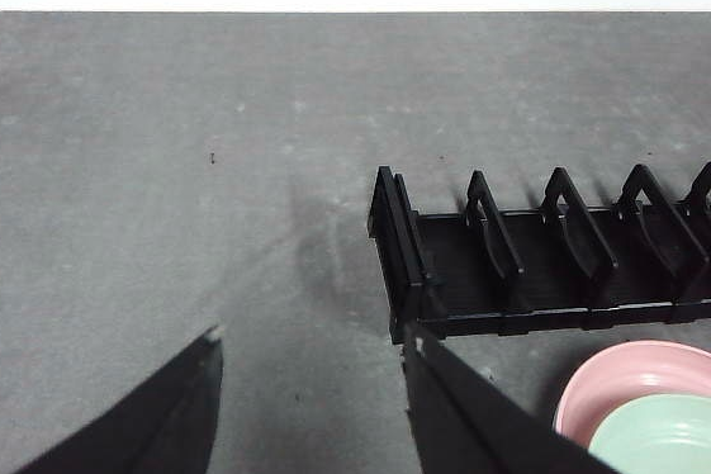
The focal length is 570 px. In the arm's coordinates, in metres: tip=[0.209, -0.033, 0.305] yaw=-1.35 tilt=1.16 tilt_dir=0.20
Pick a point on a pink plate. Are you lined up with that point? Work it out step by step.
Pink plate: at (610, 377)
Where the gripper would land if lowered vertically: below the image
Offset right in the image ≈ 0.221 m
Offset up in the image ≈ 0.145 m
Image right, in the arm's axes = (cos(yaw), sin(yaw)) = (cos(-1.35), sin(-1.35)) = (0.219, -0.976)
Image up, in the arm's axes = (-sin(yaw), cos(yaw)) = (0.976, 0.219)
Move = offset right · image right + offset up · image up = 0.221 · (0.219, -0.976) + 0.145 · (0.976, 0.219) = (0.190, -0.184) m
New position = tip + move = (0.209, -0.033) + (0.190, -0.184) = (0.399, -0.217) m
Length of the move = √(0.190² + (-0.184)²) = 0.264 m
Lined up (within 0.02 m)? 0.264 ≥ 0.02, so no
